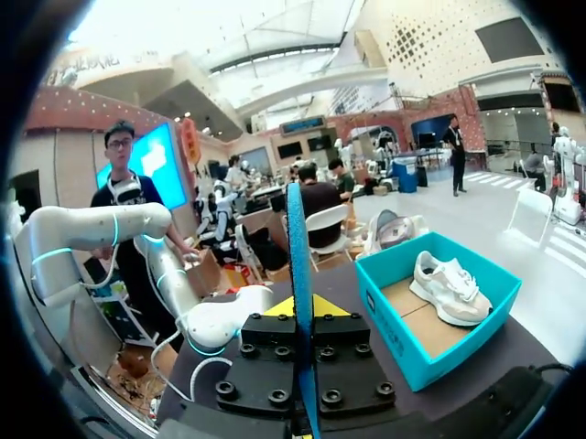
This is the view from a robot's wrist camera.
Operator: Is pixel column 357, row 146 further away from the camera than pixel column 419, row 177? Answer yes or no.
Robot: Yes
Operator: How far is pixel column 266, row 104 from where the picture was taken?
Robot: About 20.0 feet.
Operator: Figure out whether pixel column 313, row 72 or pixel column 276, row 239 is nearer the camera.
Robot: Pixel column 276, row 239 is nearer.
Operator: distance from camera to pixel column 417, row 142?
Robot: Estimated at 17.0 feet.
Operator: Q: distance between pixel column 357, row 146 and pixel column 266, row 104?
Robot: Straight line: 12.2 feet.
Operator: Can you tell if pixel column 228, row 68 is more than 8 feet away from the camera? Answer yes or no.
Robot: Yes
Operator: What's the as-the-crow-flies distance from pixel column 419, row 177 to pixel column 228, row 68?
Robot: Roughly 22.4 feet in a straight line.
